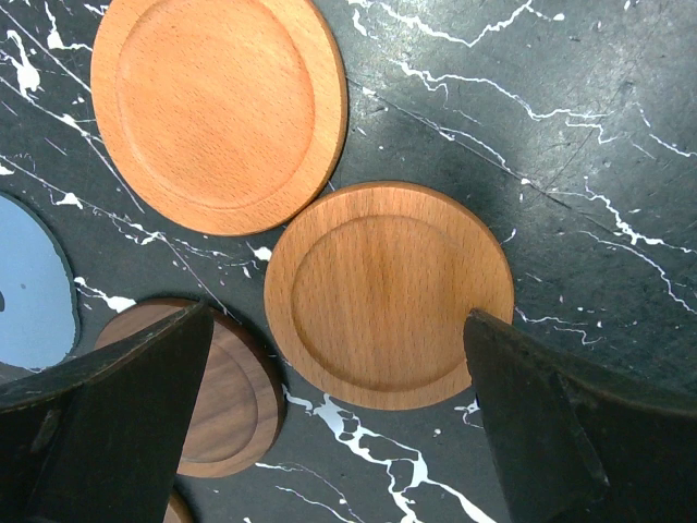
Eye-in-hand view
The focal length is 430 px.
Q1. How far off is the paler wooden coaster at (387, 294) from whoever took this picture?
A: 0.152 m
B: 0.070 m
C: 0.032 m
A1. A

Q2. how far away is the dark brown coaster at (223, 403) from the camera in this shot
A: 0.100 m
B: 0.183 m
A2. B

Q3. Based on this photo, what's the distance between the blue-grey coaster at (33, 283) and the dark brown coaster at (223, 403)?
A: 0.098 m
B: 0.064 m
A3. A

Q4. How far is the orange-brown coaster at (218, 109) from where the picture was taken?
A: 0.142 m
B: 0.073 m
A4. A

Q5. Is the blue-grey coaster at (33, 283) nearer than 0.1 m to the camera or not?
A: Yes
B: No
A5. B

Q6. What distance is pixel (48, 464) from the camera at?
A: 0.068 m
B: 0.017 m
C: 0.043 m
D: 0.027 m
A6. A

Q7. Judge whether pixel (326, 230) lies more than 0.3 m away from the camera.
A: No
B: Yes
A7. A

